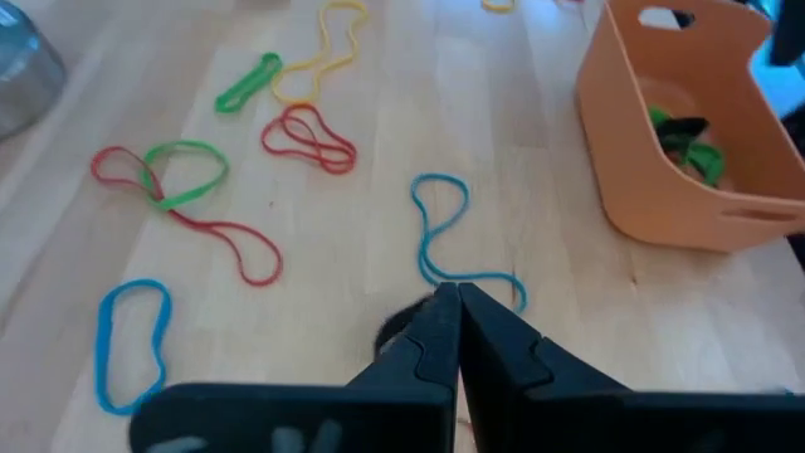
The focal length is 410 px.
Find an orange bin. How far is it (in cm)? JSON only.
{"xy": [672, 69], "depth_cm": 36.9}
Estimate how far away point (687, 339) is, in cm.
26.0
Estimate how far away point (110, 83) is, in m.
0.31
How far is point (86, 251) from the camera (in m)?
0.24
